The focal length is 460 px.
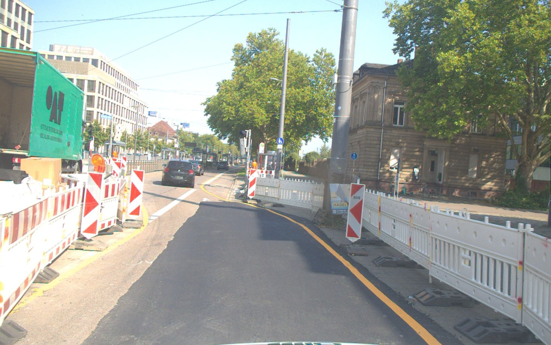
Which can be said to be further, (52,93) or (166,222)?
(52,93)

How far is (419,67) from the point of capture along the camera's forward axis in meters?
37.5

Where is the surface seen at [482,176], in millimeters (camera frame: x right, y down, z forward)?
(18374, 619, 41999)

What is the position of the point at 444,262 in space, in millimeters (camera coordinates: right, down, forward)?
(2326, 1238, 6528)

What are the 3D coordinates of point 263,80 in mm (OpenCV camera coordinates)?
(-2100, -10706, 58596)

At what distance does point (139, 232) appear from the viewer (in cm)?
1029

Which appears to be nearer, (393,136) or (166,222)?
(166,222)

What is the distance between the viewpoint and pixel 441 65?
30.3m

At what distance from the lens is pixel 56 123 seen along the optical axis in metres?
14.0

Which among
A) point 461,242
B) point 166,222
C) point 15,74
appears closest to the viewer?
point 461,242

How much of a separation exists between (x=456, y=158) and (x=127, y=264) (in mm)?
39101

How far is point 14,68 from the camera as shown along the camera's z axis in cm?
1429

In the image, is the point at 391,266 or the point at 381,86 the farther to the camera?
the point at 381,86

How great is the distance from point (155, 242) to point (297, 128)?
5839cm

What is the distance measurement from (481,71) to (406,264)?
2703 cm

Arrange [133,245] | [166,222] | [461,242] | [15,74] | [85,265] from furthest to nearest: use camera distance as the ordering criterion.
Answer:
[15,74], [166,222], [133,245], [85,265], [461,242]

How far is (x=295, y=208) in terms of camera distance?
57.8 ft

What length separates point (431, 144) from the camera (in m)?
41.6

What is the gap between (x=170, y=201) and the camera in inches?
679

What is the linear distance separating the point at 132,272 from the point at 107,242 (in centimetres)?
196

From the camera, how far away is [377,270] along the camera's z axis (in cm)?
757

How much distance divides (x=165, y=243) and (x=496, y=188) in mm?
39485

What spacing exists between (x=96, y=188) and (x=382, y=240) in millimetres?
5851
